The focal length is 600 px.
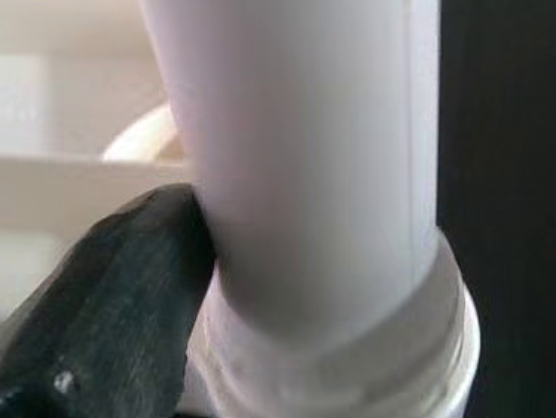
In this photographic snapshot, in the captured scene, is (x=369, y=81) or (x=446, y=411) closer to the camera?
(x=369, y=81)

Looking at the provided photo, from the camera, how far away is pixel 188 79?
0.071m

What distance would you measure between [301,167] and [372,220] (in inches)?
0.56

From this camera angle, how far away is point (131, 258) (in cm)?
7.4

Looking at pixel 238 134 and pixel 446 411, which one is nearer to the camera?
pixel 238 134

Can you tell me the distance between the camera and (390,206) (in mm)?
81

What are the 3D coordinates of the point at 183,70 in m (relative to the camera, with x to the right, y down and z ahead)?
(-0.011, -0.016, 0.071)

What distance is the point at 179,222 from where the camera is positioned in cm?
8.3

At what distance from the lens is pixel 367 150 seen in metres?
0.073

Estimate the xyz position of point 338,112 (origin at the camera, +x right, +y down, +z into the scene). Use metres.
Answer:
(0.007, -0.011, 0.068)

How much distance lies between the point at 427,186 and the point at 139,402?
0.159 feet

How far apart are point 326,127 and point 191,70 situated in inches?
0.66

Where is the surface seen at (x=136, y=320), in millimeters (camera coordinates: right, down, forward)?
(-16, 12, 71)

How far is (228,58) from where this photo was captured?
6.5 centimetres

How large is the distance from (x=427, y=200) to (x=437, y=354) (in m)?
0.025

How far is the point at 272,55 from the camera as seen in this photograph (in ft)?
0.209

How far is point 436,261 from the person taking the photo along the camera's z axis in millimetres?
96

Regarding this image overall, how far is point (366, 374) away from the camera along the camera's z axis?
0.308 feet

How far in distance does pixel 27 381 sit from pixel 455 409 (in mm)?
68
